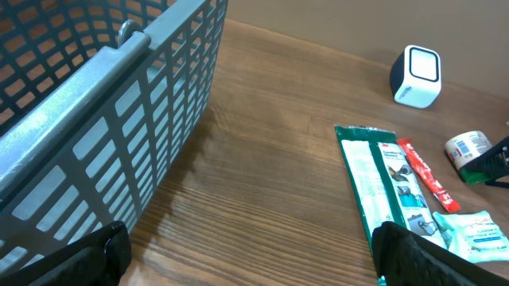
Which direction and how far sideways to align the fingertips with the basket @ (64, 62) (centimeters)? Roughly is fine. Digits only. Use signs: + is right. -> -25
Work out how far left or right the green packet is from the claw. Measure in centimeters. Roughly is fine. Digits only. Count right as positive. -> +22
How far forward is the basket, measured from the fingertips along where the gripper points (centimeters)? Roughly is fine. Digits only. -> 28
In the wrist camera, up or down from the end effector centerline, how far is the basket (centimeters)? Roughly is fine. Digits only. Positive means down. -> -2
